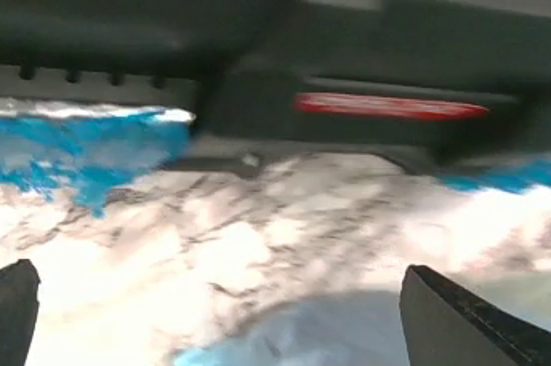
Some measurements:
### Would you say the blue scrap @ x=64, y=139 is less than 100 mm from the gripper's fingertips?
Yes

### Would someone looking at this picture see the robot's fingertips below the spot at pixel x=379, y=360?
No

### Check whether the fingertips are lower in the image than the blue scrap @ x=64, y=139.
Yes

